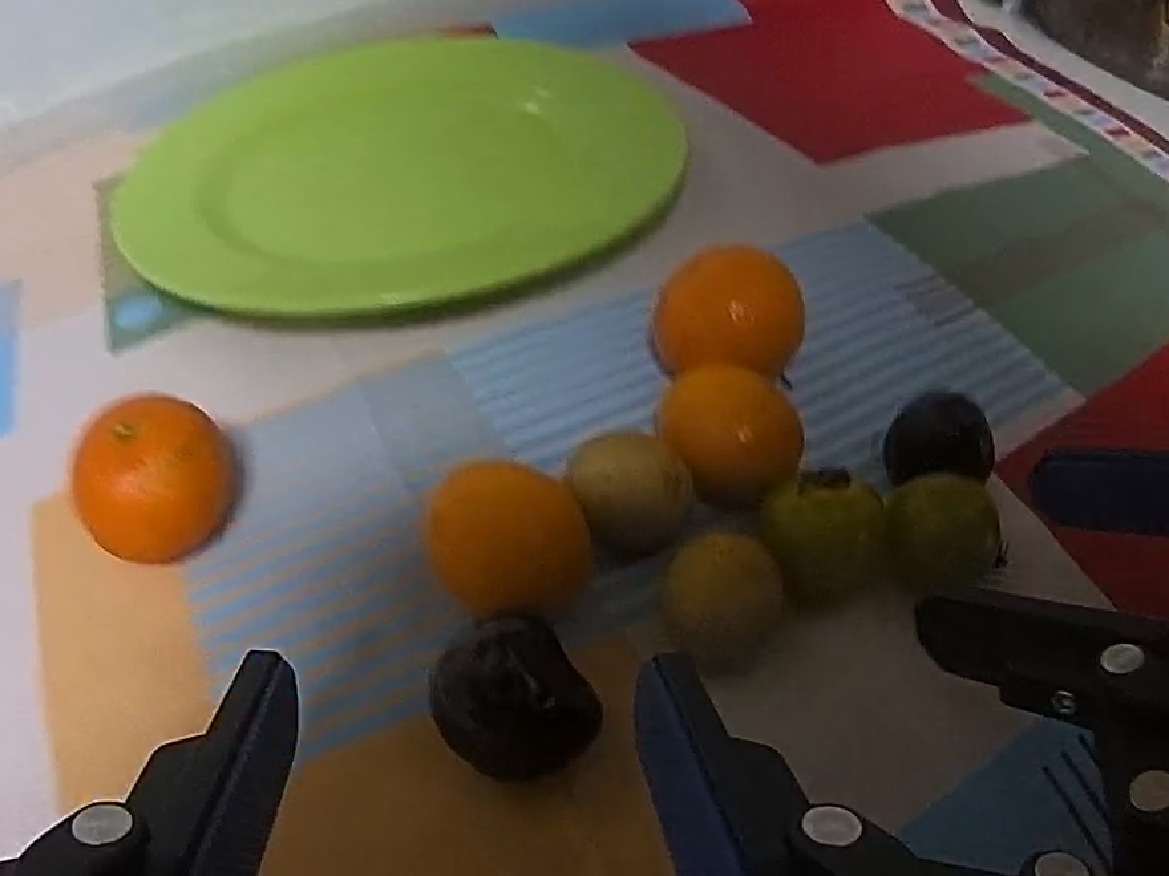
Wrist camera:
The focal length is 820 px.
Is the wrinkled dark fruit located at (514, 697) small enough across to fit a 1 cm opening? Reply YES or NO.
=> NO
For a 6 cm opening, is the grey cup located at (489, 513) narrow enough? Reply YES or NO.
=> No grey cup in this image
